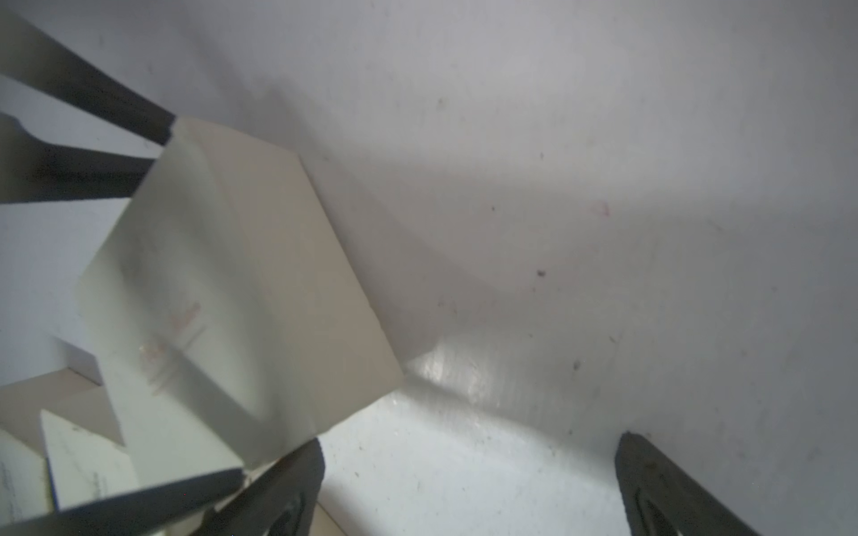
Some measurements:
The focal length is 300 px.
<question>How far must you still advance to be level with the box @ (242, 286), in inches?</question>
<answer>Roughly 0.4 inches.</answer>
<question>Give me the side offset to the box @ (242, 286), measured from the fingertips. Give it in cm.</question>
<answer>5.9 centimeters left.</answer>
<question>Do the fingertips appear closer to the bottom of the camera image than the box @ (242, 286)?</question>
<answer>Yes.</answer>
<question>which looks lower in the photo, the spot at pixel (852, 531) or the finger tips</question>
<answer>The spot at pixel (852, 531).</answer>
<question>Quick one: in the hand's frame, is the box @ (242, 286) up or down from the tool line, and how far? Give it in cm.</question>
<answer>4.7 centimeters up.</answer>
